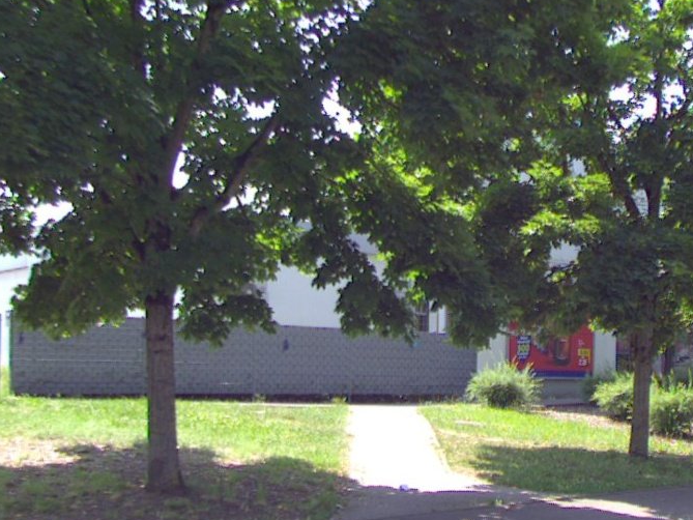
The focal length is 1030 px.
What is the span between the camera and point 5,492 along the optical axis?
9572 mm

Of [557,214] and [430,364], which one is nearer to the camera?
[557,214]

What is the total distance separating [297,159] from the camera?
1082cm

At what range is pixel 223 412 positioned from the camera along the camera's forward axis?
52.4 feet

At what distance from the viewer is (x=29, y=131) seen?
24.1 feet

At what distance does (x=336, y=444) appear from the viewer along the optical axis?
14.1m

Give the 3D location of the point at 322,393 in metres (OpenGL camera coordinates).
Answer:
(-0.51, -2.81, -22.37)

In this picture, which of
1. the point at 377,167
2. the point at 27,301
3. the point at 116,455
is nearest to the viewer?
the point at 27,301

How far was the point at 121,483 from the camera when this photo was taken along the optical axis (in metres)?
10.2

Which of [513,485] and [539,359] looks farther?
[539,359]

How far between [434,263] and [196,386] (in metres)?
10.2

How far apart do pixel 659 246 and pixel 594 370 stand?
1644 centimetres

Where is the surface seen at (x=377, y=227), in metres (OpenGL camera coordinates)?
(0.34, 0.32, -11.02)

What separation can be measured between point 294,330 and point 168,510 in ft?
42.6

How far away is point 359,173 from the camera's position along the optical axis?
42.6 ft

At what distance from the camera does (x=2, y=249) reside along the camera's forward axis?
40.1 feet

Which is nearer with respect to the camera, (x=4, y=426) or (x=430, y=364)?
(x=4, y=426)

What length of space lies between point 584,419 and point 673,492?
8529 millimetres

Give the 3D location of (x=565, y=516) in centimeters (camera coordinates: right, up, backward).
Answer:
(214, -240, -977)

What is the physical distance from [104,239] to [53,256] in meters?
1.19

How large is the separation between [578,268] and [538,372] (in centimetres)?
1239

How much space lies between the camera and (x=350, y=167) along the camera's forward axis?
10921 mm

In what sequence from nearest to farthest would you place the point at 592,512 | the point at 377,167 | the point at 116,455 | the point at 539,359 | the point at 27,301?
the point at 592,512 → the point at 27,301 → the point at 116,455 → the point at 377,167 → the point at 539,359
